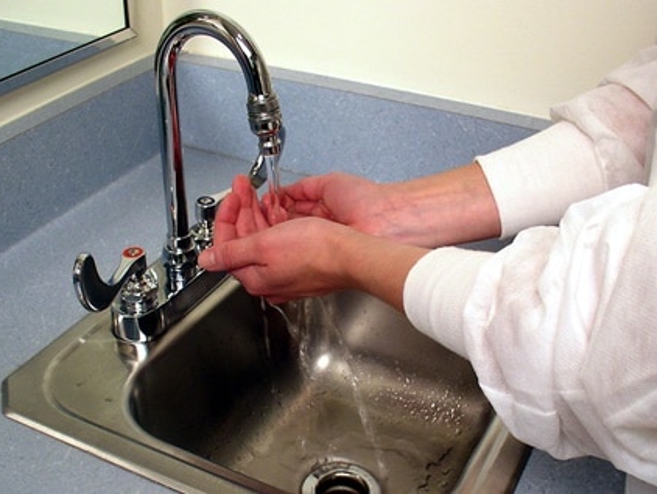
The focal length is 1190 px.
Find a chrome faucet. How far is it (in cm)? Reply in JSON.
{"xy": [186, 242], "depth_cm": 93.3}
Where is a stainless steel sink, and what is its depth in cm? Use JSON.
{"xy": [274, 401], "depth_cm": 102.0}
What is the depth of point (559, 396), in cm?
69.1
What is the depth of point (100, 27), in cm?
108.3
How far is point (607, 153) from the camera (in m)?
0.918
